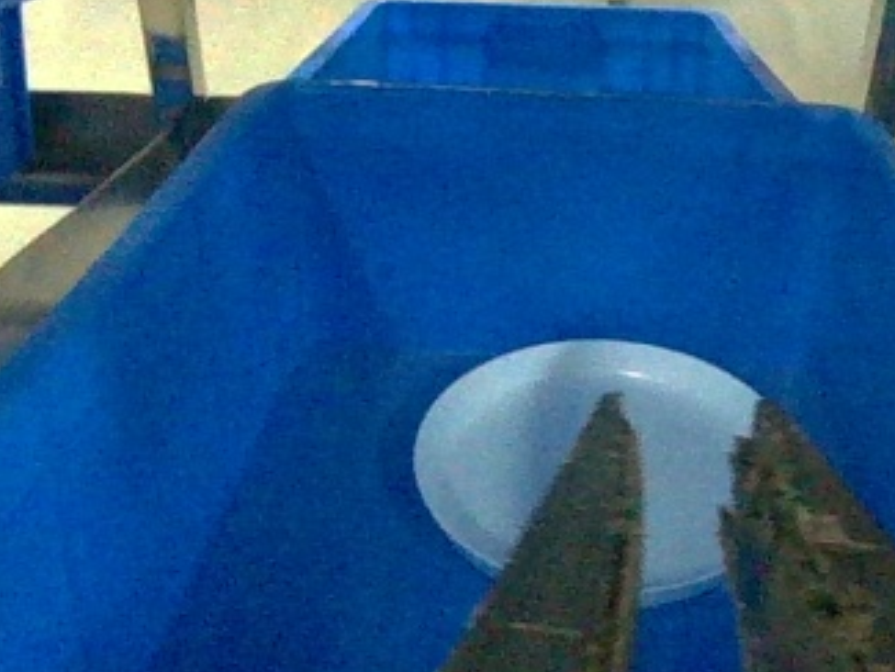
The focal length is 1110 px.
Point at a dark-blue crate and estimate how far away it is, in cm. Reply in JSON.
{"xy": [458, 45], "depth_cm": 103.6}
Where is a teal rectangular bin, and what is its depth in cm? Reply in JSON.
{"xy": [163, 585], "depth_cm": 44.1}
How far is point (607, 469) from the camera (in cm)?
8.6
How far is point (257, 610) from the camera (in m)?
0.46
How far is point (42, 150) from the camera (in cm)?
104.5
